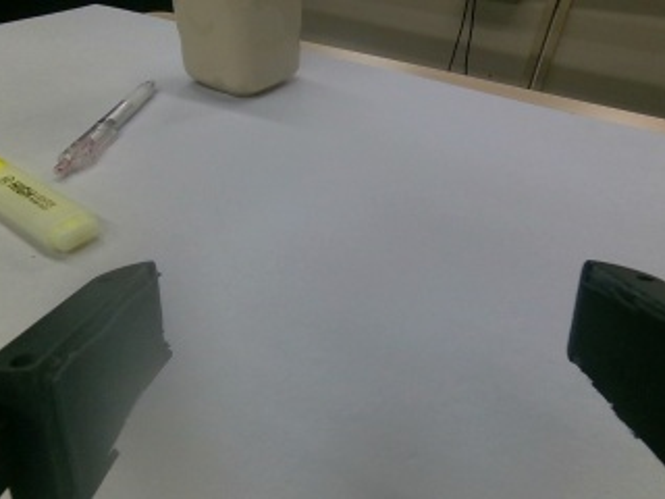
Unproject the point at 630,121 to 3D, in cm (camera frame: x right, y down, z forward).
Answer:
(27.8, -11.9, 42.2)

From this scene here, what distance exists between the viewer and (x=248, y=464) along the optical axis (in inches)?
5.44

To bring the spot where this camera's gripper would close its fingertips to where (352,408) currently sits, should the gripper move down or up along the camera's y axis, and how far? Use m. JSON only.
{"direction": "down", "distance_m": 0.048}

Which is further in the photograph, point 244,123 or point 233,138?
point 244,123

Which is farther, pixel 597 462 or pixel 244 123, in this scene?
pixel 244 123

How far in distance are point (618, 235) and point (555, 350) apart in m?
0.102

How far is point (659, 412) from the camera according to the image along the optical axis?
73mm

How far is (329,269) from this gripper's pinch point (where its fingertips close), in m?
0.099

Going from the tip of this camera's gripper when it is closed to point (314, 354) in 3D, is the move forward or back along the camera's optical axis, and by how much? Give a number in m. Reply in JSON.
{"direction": "forward", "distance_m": 0.060}

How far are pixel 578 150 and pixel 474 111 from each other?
0.086 meters

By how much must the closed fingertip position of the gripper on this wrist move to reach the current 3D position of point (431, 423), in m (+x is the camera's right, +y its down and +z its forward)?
(0.026, 0.052, 0.041)

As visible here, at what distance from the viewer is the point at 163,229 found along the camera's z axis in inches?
8.92

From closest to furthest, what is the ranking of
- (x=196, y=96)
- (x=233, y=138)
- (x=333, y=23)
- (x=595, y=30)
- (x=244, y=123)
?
(x=233, y=138), (x=244, y=123), (x=196, y=96), (x=595, y=30), (x=333, y=23)

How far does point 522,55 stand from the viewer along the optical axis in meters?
1.348

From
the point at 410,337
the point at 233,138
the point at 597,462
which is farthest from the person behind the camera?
the point at 233,138

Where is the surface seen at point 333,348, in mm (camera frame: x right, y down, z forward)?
(0, 38, 175)

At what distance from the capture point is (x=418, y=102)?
374 millimetres

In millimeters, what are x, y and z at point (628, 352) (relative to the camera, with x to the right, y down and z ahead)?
(51, 18, 78)

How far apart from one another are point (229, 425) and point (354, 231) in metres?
0.117

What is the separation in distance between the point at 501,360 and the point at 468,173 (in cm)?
14.6

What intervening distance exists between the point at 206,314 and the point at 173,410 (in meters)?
0.043

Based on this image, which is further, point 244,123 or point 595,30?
point 595,30

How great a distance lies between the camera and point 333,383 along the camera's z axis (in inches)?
6.41

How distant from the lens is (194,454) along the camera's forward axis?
5.51 inches

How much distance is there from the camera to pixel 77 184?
0.255 m

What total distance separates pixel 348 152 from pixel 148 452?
21.6 cm

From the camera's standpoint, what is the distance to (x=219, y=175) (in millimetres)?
269
